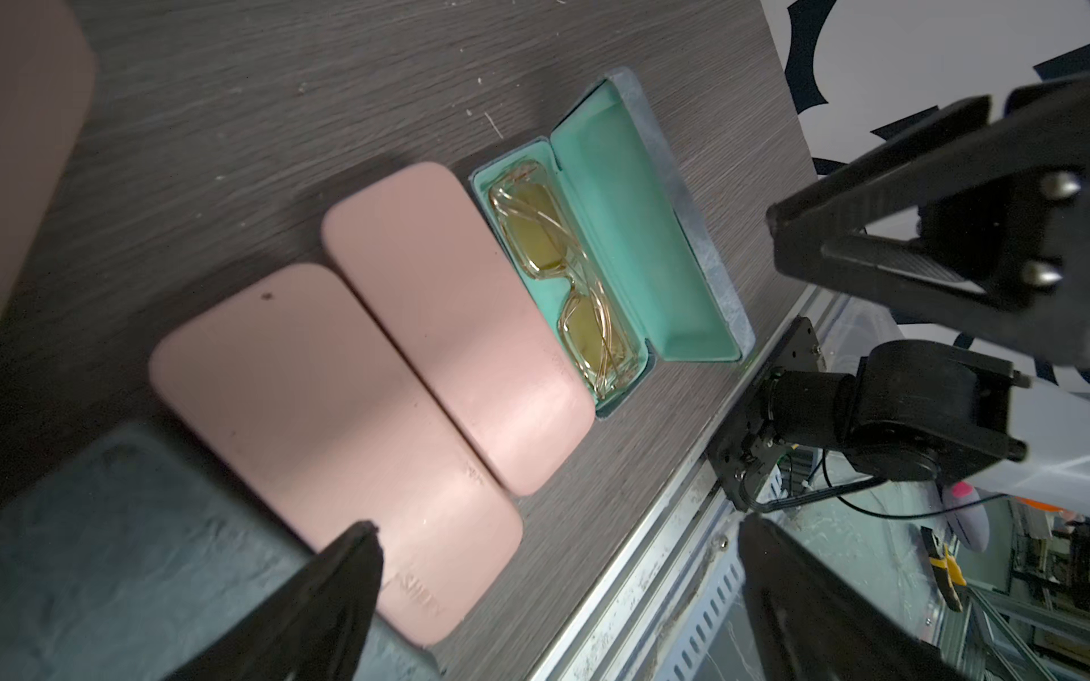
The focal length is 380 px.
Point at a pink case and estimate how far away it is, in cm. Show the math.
Position in the image: (281, 374)
Endpoints: (217, 305), (492, 580)
Size in the image = √((492 − 217)² + (580 − 305)²) = 389 px
Physical size ≈ 15.9 cm
Distance = focal length × physical size / size in the image = 380 × 15.9 / 389 = 15.5 cm
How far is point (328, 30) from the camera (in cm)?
18.8
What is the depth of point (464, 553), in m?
0.178
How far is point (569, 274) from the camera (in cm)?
24.3
